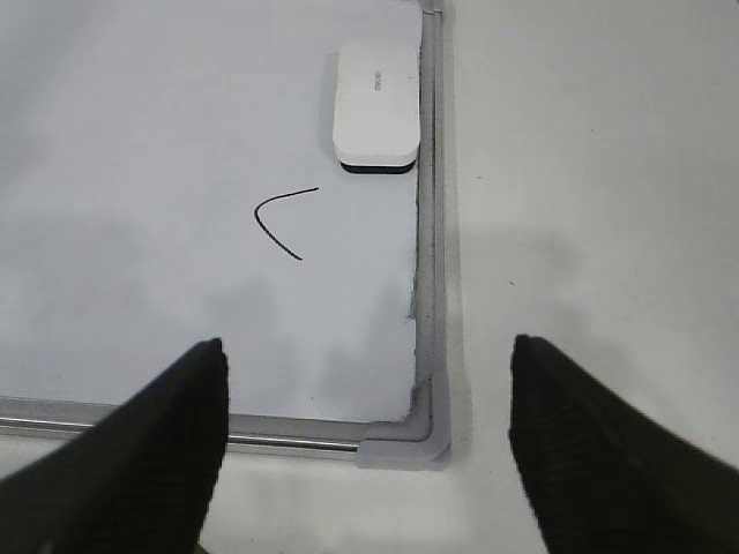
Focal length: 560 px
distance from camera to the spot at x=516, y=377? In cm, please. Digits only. 11.4
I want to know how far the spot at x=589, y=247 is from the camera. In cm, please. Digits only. 39.3
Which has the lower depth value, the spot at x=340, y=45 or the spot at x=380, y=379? spot at x=380, y=379
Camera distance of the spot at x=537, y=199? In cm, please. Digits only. 41.7
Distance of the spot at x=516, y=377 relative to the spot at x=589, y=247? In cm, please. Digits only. 30.6
